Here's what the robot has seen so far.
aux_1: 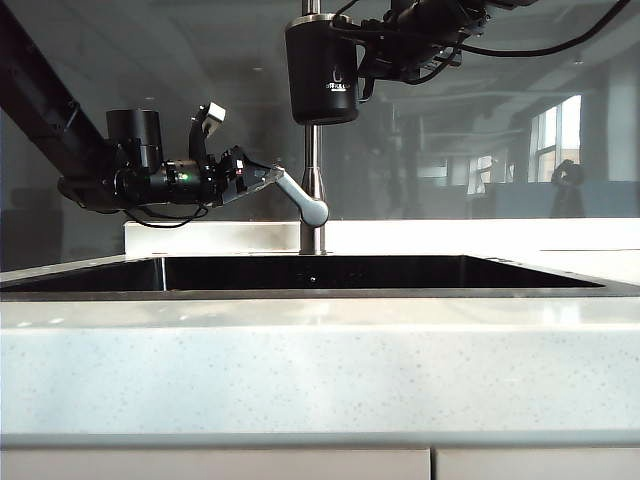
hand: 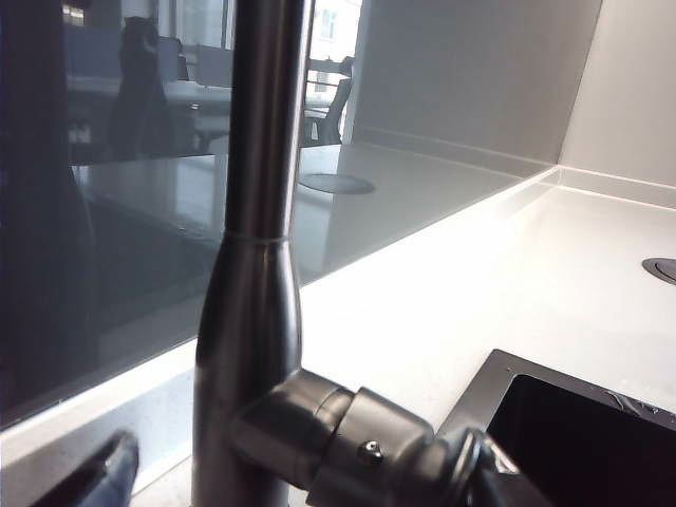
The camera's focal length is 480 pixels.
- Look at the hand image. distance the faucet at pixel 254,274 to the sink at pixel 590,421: 29.5 cm
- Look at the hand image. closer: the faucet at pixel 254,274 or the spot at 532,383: The faucet at pixel 254,274
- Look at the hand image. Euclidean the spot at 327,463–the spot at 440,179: 45.7 cm
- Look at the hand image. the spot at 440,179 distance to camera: 56.7 cm
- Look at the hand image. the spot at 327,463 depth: 15.3 cm
